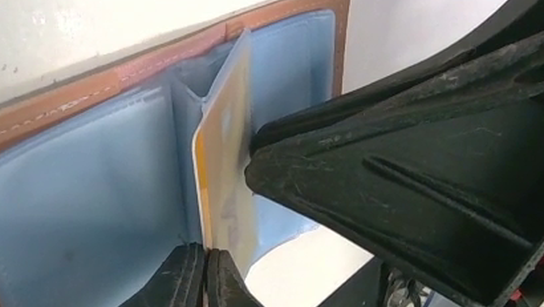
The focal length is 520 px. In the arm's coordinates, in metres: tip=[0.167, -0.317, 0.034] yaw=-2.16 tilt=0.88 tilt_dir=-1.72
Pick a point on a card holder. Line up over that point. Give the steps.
Card holder: at (76, 213)
Where the gripper would land: (163, 227)
Gap right in the image ≈ -0.029 m
Gap up in the image ≈ 0.019 m
Image right, in the arm's axes = (cos(yaw), sin(yaw)) = (cos(-2.16), sin(-2.16)) = (-0.556, -0.831)
Image up, in the arm's axes = (-sin(yaw), cos(yaw)) = (0.831, -0.556)
Move = gap right × image right + gap up × image up = -0.029 × (-0.556, -0.831) + 0.019 × (0.831, -0.556) = (0.032, 0.014) m
Target = tip + move = (0.167, -0.317) + (0.032, 0.014) = (0.199, -0.303) m
Length of the move = √(0.032² + 0.014²) = 0.035 m
Lined up to begin with (within 0.02 m)? 0.035 ≥ 0.02, so no
